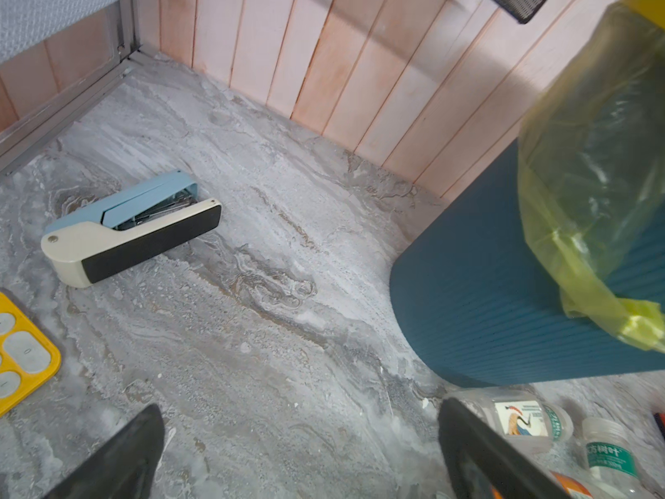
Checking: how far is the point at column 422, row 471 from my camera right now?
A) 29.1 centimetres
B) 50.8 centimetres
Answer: A
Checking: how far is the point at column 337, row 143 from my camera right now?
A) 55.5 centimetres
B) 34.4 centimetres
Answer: A
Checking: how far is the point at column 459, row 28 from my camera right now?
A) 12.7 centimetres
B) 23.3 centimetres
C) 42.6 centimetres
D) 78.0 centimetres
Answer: C
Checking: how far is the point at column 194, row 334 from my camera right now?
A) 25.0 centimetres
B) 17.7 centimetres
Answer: A
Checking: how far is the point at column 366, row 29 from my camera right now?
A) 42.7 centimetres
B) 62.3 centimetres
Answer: A
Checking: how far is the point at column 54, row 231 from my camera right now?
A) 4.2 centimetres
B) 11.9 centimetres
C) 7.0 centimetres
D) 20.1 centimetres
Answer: D
